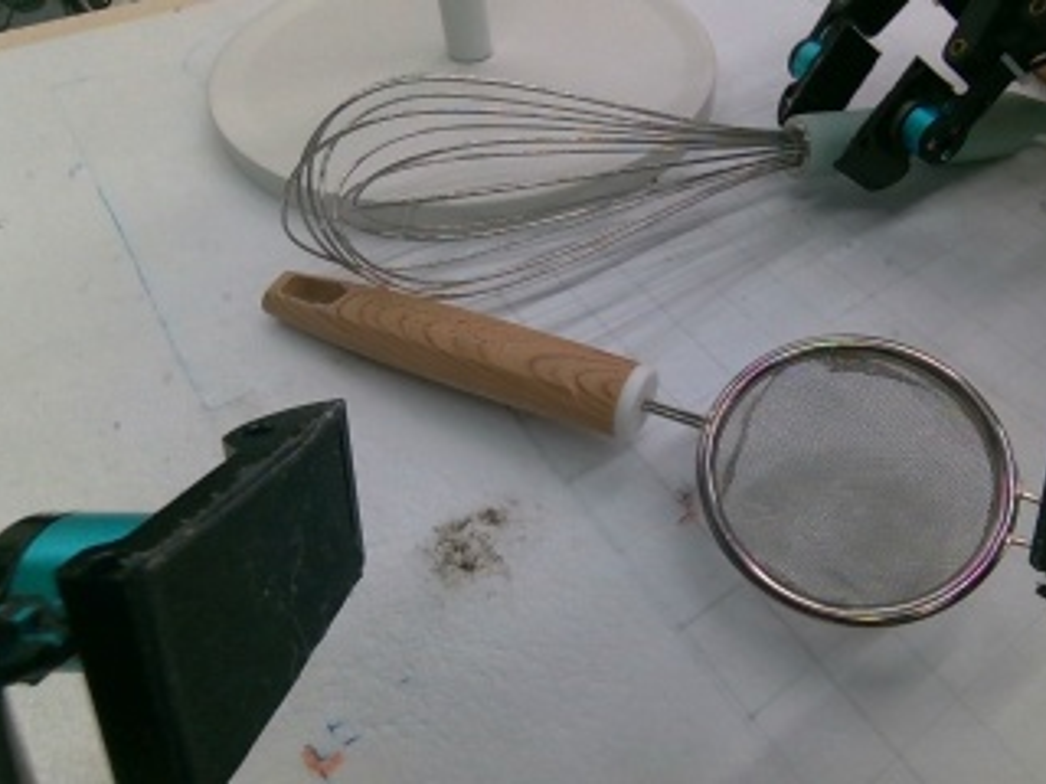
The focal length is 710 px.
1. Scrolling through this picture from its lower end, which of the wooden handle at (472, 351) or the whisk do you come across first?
The wooden handle.
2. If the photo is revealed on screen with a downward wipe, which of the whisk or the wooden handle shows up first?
The whisk.
